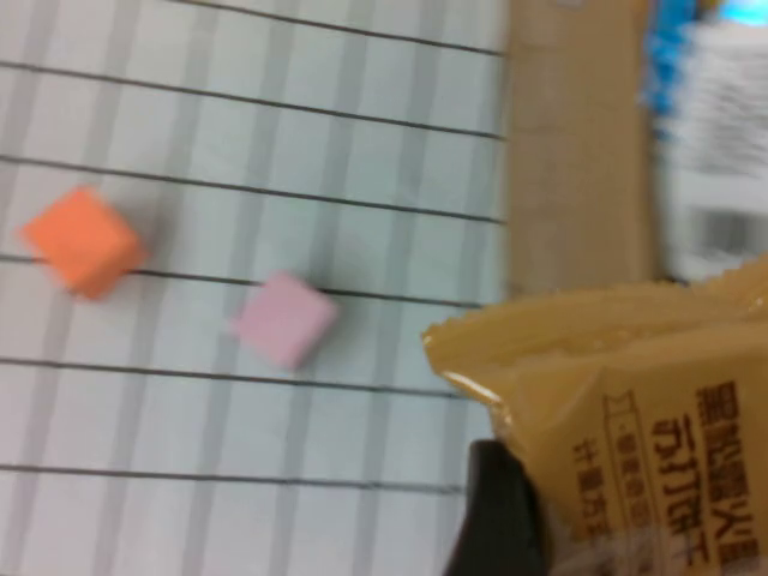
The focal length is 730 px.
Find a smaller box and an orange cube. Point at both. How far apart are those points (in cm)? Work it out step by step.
Smaller box: at (283, 321), depth ~ 32.4 cm
Orange cube: at (81, 237), depth ~ 31.7 cm
Difference in the image plane ~ 9.4 cm
Depth difference = 32.4 - 31.7 = 0.7 cm
Total distance = sqrt(difference in the image plane**2 + depth difference**2) = sqrt(9.4**2 + 0.7**2) = 9.4 cm
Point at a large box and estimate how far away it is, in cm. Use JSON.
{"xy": [582, 228], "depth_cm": 27.7}
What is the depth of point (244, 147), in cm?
36.9
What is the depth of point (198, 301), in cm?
35.4
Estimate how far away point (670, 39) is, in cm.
25.2
